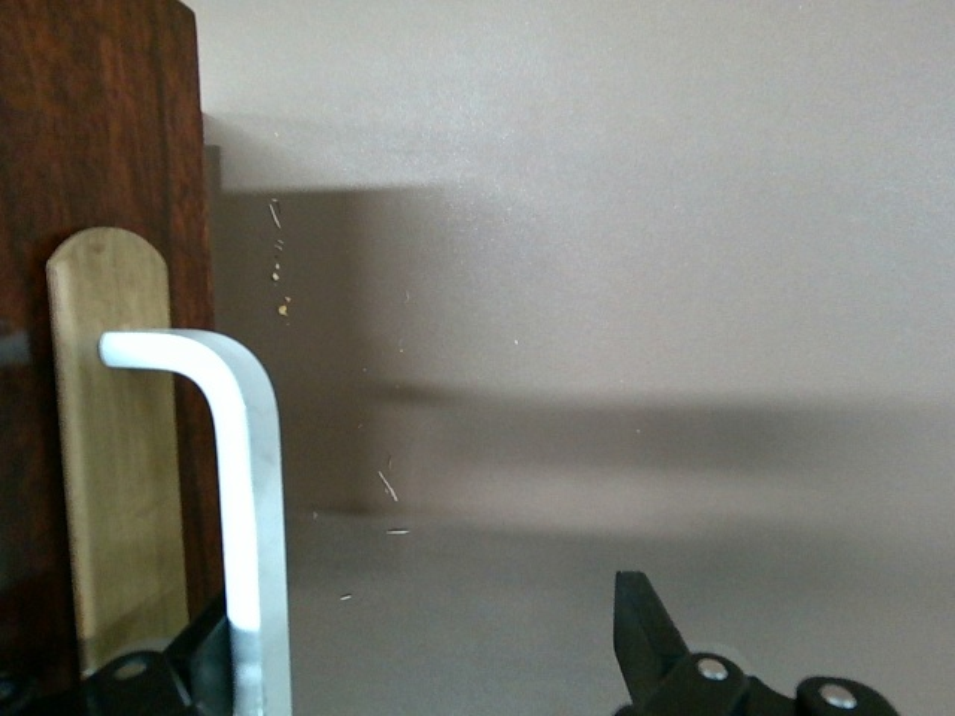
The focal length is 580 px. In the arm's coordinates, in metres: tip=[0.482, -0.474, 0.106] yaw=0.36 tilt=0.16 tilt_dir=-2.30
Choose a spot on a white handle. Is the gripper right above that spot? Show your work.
White handle: at (233, 381)
Going straight down, the gripper lands at: (495, 454)
Error right in the picture ≈ -0.033 m
Error up in the picture ≈ 0.067 m
Picture right, in the arm's axes = (cos(yaw), sin(yaw)) = (cos(0.36), sin(0.36)) = (0.936, 0.352)
Picture up, in the arm's axes = (-sin(yaw), cos(yaw)) = (-0.352, 0.936)
Move = error right · picture right + error up · picture up = -0.033 · (0.936, 0.352) + 0.067 · (-0.352, 0.936) = (-0.054, 0.051) m
New position = tip + move = (0.482, -0.474) + (-0.054, 0.051) = (0.428, -0.423) m
Length of the move = √((-0.054)² + 0.051²) = 0.074 m
Lined up (within 0.02 m)? 0.074 ≥ 0.02, so no
